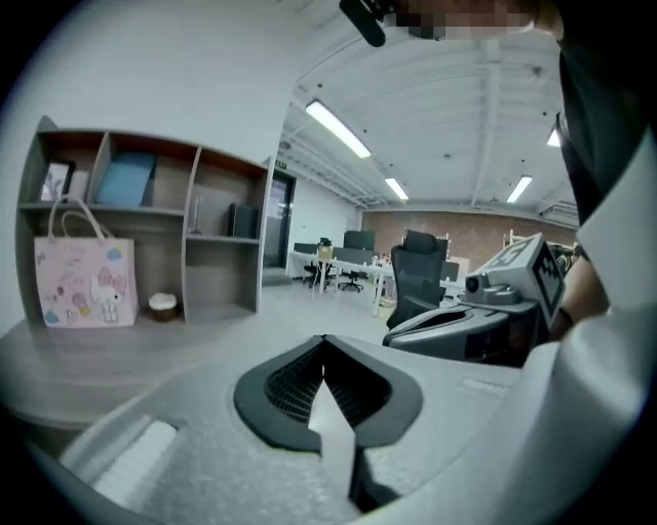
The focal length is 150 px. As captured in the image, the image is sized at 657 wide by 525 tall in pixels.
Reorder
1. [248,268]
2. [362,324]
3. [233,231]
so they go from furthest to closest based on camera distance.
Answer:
[362,324] > [248,268] > [233,231]

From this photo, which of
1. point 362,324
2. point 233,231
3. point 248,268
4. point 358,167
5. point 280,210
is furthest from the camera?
point 280,210

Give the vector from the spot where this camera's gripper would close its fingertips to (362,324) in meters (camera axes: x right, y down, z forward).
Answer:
(0.529, 0.845, 1.913)

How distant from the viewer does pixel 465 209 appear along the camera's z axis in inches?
129.55

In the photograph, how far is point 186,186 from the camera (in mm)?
414

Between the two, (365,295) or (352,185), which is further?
(352,185)

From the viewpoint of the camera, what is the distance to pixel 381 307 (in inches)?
89.72

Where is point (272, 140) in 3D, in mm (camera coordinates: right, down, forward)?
(-245, -568, 612)

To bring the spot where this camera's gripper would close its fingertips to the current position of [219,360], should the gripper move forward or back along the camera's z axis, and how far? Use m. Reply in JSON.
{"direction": "forward", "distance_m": 0.181}

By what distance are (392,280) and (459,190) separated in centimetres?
305.0

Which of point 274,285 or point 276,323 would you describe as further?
point 274,285

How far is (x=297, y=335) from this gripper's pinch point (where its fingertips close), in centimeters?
41.5

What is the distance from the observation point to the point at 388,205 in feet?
15.346

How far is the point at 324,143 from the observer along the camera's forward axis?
2.374 meters

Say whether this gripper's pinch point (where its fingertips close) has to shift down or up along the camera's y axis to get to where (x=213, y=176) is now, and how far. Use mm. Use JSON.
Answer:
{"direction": "up", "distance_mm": 377}

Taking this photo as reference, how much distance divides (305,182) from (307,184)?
0.267 feet

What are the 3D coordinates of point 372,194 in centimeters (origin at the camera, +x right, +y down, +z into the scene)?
(139.1, -190.9, 419.0)

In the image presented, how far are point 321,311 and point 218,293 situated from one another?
194.2 cm

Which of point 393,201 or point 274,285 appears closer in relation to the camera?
point 274,285

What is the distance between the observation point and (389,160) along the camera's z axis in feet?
8.643

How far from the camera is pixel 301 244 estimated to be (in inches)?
138.89

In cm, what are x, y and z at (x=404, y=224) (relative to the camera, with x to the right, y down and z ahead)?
(249.5, -111.2, 440.7)

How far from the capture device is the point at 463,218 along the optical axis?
336.2cm

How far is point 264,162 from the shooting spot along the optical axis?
0.560 metres

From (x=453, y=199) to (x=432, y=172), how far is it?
1572 millimetres

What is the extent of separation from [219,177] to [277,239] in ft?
10.125

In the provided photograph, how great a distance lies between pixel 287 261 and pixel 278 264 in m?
0.226
